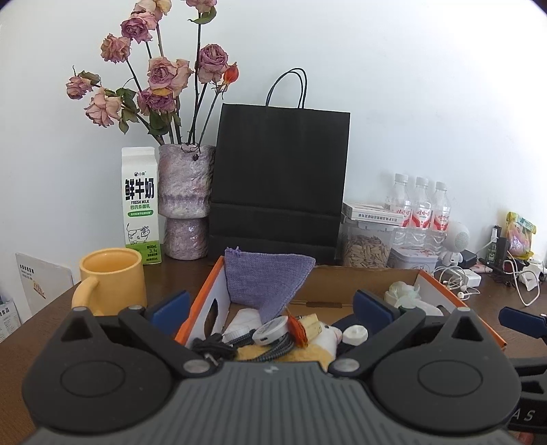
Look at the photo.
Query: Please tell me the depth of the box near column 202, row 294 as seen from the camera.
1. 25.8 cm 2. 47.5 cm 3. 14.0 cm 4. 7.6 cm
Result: 1
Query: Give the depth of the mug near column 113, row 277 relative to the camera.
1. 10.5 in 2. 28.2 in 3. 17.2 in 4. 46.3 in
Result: 1
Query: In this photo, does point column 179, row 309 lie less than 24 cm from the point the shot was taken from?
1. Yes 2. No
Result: 1
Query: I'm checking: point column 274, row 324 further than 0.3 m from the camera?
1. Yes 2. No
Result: 2
